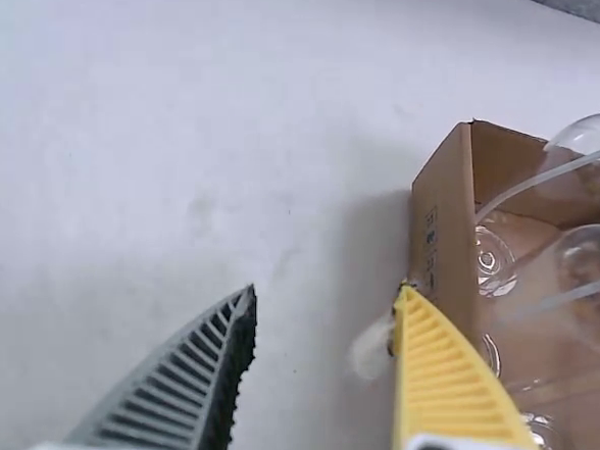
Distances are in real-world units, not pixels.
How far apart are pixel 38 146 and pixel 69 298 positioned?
83 mm

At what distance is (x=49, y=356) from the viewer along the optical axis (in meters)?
0.176

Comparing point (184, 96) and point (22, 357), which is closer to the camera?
point (22, 357)

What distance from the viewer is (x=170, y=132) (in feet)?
0.788

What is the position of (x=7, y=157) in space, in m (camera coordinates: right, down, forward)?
(-0.138, -0.032, 0.216)

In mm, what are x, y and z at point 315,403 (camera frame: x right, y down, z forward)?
(6, 72, 184)

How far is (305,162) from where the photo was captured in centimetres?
24.5

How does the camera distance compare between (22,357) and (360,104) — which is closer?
(22,357)

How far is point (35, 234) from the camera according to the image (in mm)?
200

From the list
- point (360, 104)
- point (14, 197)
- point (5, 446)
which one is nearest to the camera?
point (5, 446)

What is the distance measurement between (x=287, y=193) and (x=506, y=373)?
0.136 m

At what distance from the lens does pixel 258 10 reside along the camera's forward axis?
304 millimetres

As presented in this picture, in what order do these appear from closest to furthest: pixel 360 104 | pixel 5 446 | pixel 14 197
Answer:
1. pixel 5 446
2. pixel 14 197
3. pixel 360 104

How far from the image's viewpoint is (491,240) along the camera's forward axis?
0.252 metres

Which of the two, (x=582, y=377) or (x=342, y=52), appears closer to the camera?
(x=582, y=377)

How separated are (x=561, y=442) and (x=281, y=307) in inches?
5.46

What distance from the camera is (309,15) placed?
31.0 cm

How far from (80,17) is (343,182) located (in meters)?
0.184

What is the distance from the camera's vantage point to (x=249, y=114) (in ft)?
0.840

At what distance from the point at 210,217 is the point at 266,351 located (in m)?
0.069

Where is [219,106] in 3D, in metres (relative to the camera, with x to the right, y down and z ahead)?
(-0.044, -0.065, 0.255)

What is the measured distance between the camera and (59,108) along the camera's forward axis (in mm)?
236

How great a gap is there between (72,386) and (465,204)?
167mm
